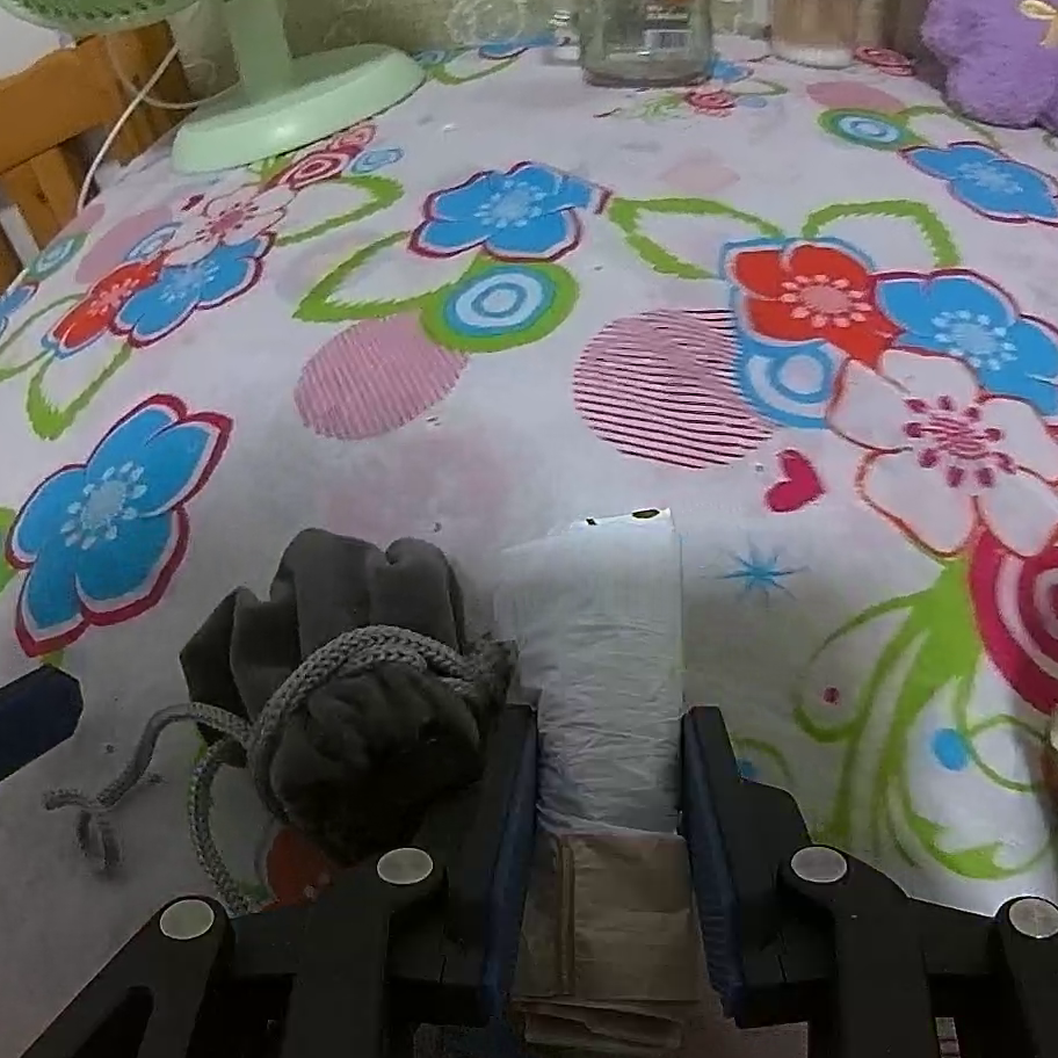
the white plastic roll at (589, 600)_width: 2.7 cm
farther from lens, the purple plush toy at (1021, 41) or the white plastic roll at (589, 600): the purple plush toy
